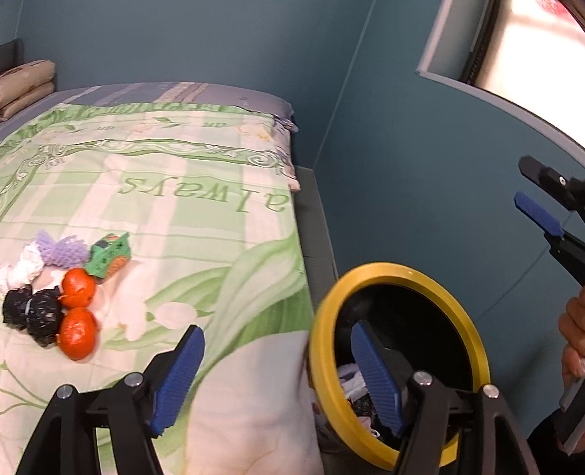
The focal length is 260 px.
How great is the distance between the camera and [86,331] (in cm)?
19.7

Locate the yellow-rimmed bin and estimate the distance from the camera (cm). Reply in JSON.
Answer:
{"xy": [424, 326], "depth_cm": 35.0}

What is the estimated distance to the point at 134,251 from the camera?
324 millimetres

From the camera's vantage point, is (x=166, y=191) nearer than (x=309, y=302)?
No

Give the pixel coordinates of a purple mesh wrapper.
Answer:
(62, 250)

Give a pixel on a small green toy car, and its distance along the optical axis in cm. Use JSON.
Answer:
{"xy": [108, 256], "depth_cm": 25.8}

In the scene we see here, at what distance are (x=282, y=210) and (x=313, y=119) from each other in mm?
1302

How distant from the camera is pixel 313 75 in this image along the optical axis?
1363 mm

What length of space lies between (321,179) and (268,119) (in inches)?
34.02

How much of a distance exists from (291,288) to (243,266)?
0.246 ft

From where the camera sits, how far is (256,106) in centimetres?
107.9

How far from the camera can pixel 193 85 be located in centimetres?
122.9

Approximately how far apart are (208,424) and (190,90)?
1423 mm

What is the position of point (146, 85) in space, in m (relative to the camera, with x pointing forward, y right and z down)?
(1.173, -0.852, -0.954)

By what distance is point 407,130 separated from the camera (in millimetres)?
737

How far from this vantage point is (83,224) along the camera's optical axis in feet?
1.080

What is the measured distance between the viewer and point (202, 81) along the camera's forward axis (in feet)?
4.381

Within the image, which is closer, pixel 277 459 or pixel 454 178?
pixel 277 459

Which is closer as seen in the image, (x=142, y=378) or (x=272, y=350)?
(x=142, y=378)

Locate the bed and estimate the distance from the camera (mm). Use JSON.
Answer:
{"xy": [194, 179], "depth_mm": 481}

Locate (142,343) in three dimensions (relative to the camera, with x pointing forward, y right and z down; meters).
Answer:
(0.232, -0.166, 0.114)
